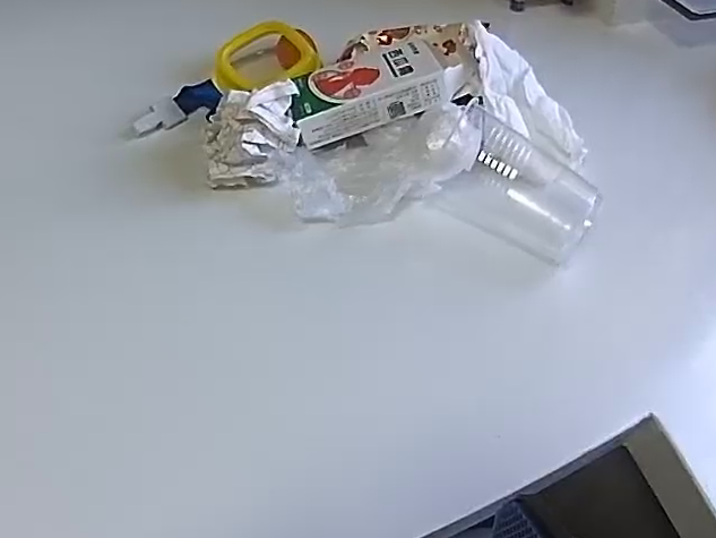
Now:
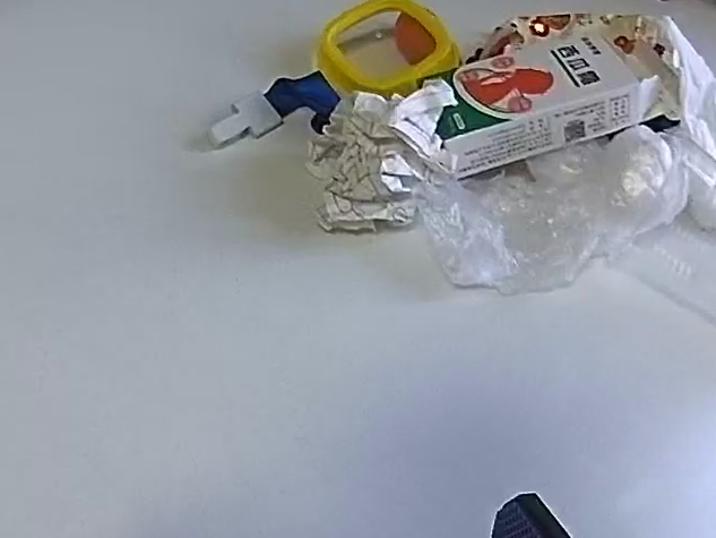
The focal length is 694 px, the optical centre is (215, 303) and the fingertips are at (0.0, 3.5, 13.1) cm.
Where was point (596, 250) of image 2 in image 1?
[409, 192]
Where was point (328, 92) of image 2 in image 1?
[215, 92]
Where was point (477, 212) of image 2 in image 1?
[319, 169]
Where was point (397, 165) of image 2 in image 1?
[254, 137]
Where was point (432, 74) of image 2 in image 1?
[295, 76]
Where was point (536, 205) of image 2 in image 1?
[364, 163]
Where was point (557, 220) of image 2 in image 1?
[378, 172]
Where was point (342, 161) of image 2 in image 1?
[220, 138]
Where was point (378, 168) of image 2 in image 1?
[241, 139]
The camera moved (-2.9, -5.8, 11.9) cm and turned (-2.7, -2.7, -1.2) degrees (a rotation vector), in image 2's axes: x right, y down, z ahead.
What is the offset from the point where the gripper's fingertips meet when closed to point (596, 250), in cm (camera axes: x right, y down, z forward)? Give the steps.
In image 1: (409, 192)
Lens distortion: too large to triangulate
Estimated depth: about 27.6 cm
Right of the camera: about 17.0 cm
Down from the camera: about -2.3 cm
From the fingertips = (right, down, depth) - fingertips = (17.0, -2.3, 27.6) - (0.0, 3.5, 13.1) = (17.0, -5.8, 14.5) cm
Between the fingers? no
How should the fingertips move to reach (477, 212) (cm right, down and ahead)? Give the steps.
In image 1: (319, 169)
Lens distortion: too large to triangulate
Estimated depth: about 28.9 cm
Right of the camera: about 11.6 cm
Down from the camera: about -4.0 cm
From the fingertips = (right, down, depth) - fingertips = (11.6, -4.0, 28.9) - (0.0, 3.5, 13.1) = (11.6, -7.5, 15.8) cm
Between the fingers? no
